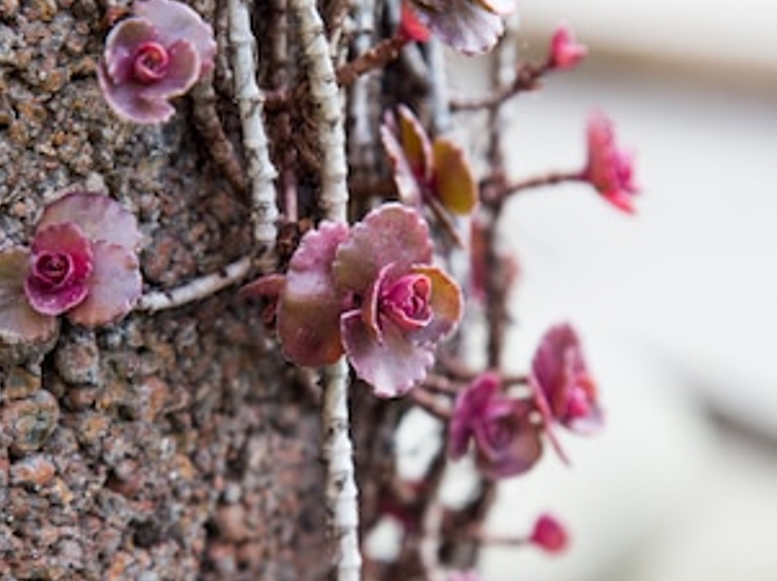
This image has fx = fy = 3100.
Q: Width across the pink succulent rosette at (367, 300), please. [centimetres]
A: 2.7 cm
